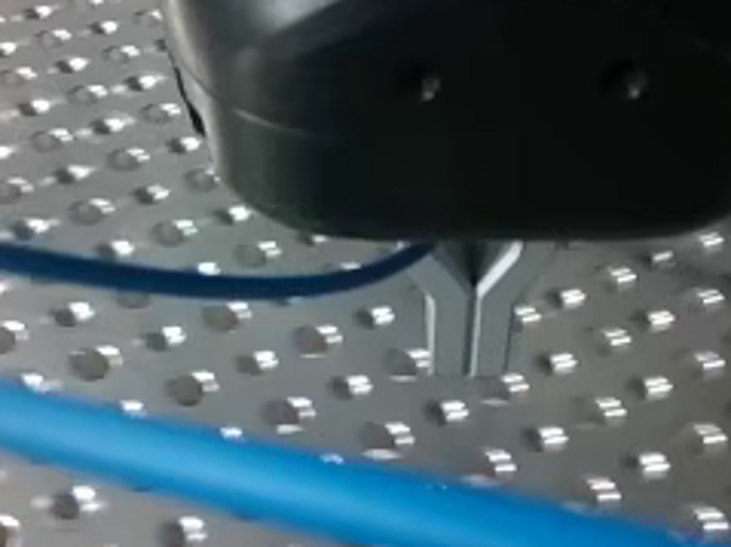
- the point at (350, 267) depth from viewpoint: 0.209 meters
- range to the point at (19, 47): 0.259 meters
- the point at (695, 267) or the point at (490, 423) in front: the point at (490, 423)
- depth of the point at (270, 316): 0.199 meters
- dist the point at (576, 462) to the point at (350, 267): 0.066 meters
